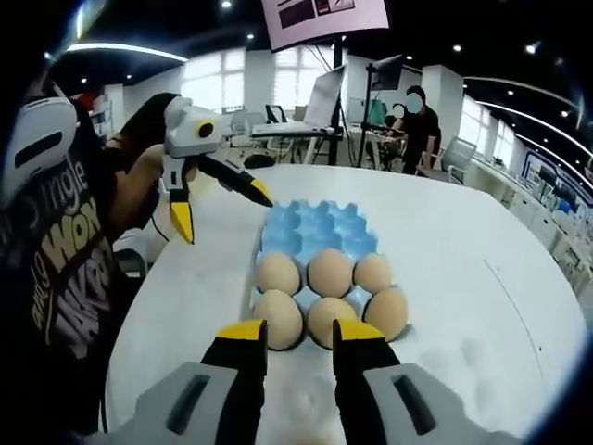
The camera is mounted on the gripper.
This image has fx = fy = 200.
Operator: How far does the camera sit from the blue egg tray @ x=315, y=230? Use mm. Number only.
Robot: 259
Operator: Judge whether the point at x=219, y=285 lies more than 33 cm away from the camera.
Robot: no
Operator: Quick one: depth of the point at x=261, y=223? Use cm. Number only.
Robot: 31.5
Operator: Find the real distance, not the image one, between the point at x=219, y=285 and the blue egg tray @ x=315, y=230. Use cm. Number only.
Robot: 14.0
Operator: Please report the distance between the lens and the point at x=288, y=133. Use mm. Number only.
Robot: 588
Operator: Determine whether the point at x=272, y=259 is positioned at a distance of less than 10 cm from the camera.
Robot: no
